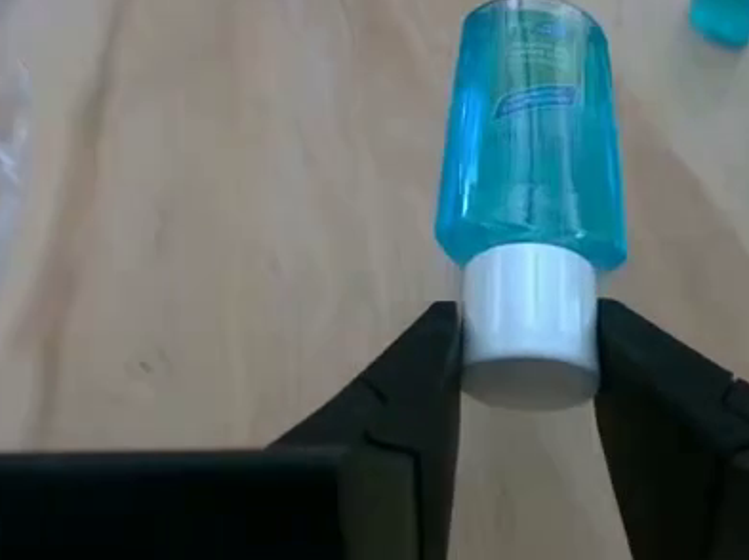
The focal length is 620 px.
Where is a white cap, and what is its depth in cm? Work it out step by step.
Location: (528, 280)
Edges: (530, 244), (530, 408)
Apparent size = 408 - 244 = 164 px
Real size ≈ 2.6 cm
Depth = focal length * real size / apparent size = 620 * 2.6 / 164 = 9.8 cm
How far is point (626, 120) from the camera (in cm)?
21.2
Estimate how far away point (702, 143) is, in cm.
20.4
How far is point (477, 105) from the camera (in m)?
0.11
